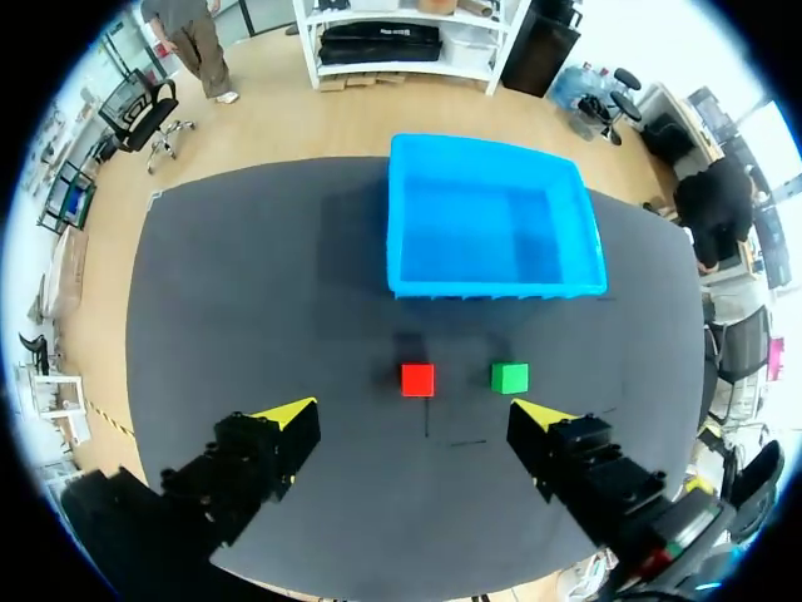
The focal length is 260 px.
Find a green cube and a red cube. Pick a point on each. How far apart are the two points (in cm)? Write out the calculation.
Green cube: at (510, 375), depth ≈ 24.7 cm
Red cube: at (416, 375), depth ≈ 24.0 cm
Gap in the image plane ≈ 9.5 cm
Depth gap = 24.7 - 24.0 = 0.7 cm
Total distance = sqrt(gap in the image plane^2 + depth gap^2) = sqrt(9.5^2 + 0.7^2) = 9.5 cm
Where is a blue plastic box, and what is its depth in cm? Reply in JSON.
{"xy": [491, 218], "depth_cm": 29.7}
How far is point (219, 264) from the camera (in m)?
0.26
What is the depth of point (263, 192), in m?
0.28
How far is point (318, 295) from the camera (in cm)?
27.0
